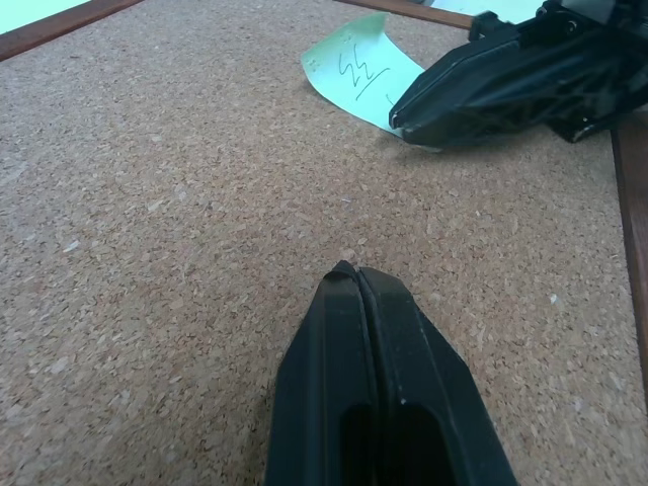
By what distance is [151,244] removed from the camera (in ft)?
0.37

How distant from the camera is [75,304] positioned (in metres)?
0.10

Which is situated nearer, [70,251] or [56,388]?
[56,388]

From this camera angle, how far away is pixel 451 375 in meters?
0.07

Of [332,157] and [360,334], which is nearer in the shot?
[360,334]

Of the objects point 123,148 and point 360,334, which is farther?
point 123,148

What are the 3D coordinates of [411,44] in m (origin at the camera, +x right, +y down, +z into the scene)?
(0.047, -0.111, 0.216)

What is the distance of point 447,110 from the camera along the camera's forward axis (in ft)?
0.43

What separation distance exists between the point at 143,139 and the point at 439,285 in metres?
0.11

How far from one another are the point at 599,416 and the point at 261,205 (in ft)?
0.34

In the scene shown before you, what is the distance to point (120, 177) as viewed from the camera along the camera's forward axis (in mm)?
129

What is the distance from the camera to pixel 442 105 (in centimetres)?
13.4

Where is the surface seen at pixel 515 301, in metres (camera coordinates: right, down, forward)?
(0.052, 0.014, 0.108)

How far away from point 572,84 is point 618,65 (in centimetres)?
1.7

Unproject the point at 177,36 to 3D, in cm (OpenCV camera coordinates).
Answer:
(-7.4, -10.7, 20.0)

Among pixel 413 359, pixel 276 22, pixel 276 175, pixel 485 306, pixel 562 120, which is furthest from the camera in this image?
pixel 276 22

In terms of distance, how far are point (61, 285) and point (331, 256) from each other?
0.07 meters

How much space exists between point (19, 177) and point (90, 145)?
24mm

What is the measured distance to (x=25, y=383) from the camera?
85 mm

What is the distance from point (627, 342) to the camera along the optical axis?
4.03 inches

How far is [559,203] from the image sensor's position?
0.14 m

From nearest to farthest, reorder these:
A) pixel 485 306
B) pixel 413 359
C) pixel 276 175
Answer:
pixel 413 359 → pixel 485 306 → pixel 276 175

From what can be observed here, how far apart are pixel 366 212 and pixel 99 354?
0.268 ft
